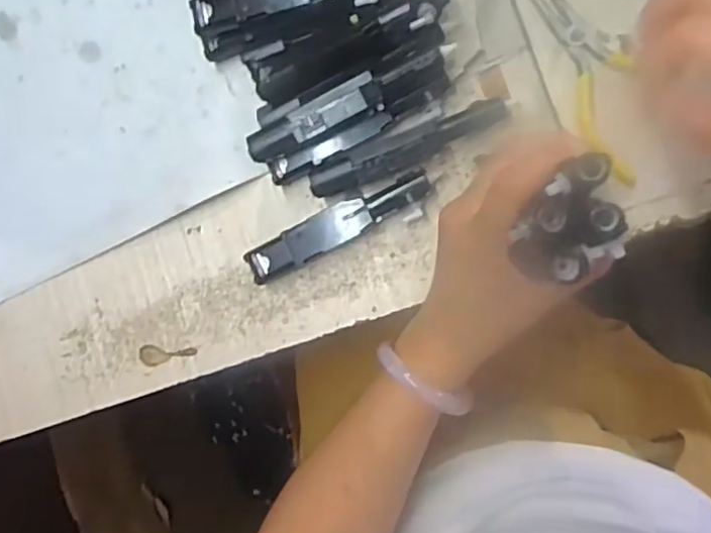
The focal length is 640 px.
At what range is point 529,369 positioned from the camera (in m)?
0.462

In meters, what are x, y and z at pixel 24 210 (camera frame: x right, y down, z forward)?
(-0.230, -0.040, 0.434)

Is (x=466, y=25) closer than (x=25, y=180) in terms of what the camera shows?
Yes

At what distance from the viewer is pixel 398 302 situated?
39.9 centimetres

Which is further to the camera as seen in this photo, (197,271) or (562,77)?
(197,271)

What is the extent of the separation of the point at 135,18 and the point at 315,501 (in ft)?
1.075

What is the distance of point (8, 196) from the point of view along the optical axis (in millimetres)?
436

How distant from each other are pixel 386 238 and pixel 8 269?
26.4cm

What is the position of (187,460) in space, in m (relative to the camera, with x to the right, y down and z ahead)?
(-0.261, 0.296, 1.000)

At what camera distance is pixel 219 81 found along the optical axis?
0.406 metres

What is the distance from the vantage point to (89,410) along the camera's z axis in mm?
425

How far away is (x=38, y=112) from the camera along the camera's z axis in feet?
1.403

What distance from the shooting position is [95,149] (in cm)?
42.3

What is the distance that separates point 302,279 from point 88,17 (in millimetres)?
230

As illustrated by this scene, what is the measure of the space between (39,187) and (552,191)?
342 millimetres

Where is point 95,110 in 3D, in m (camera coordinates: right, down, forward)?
(-0.176, -0.107, 0.419)

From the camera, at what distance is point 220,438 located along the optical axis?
1037mm

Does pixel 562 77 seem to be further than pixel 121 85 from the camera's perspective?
No

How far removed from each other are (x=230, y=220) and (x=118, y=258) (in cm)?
8.2

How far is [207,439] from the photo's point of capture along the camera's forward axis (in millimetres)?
1025

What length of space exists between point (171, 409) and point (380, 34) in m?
0.787
